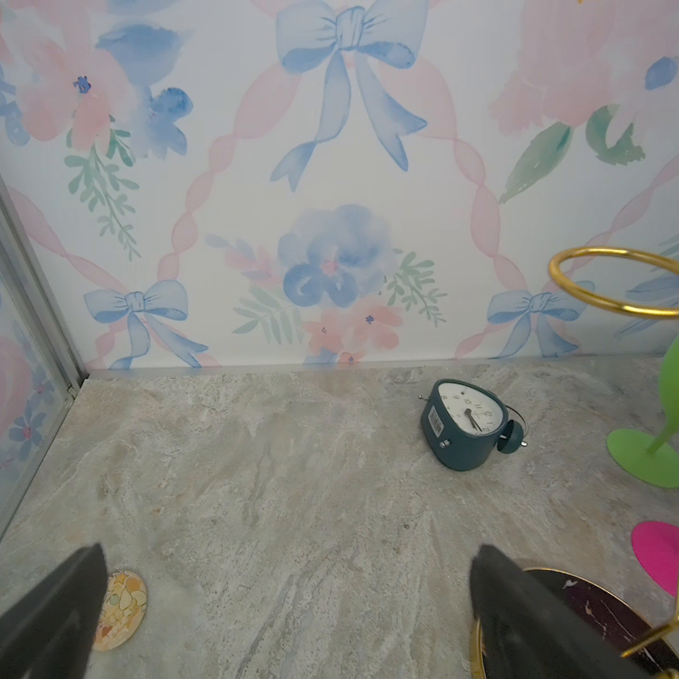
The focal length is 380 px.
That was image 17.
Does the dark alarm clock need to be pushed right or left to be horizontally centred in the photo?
Left
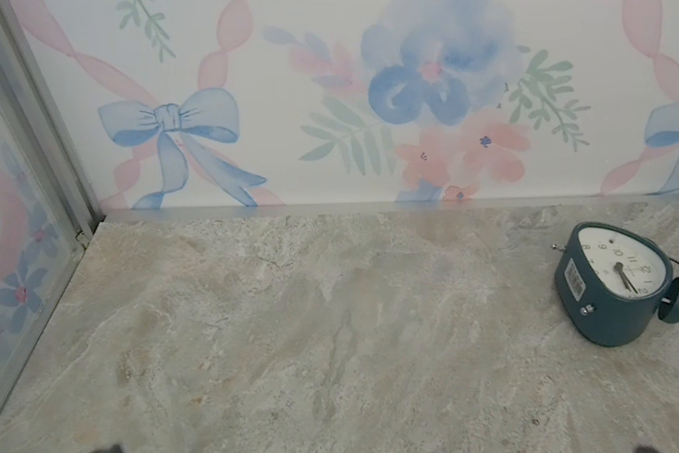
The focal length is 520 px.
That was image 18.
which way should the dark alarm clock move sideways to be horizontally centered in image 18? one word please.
Left
